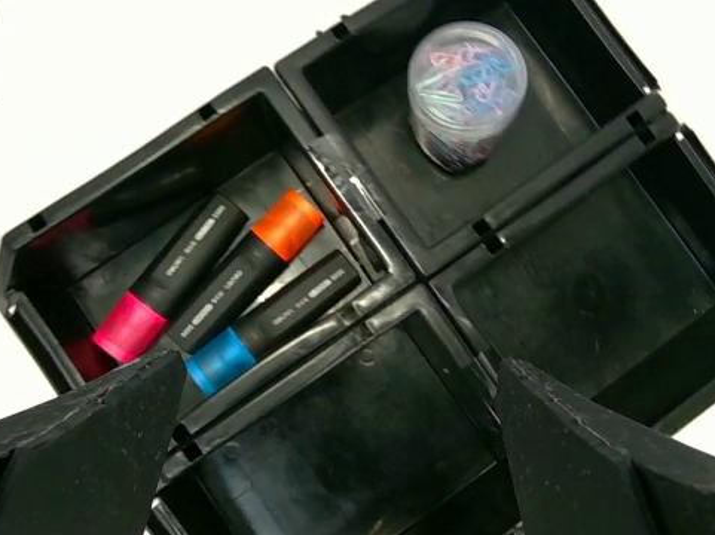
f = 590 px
**Tell me the gap between the fingertips and the black organiser tray at [335, 494]. Give it in centimetres. No need to be exact. Tell me briefly.**
The black organiser tray at [335, 494] is 20 centimeters away.

